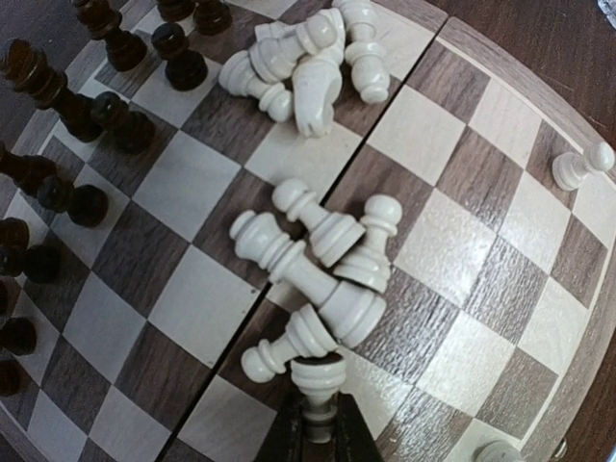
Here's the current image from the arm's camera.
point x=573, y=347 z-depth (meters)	0.101
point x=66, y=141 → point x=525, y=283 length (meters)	0.192
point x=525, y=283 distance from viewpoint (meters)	0.103
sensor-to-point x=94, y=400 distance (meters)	0.093
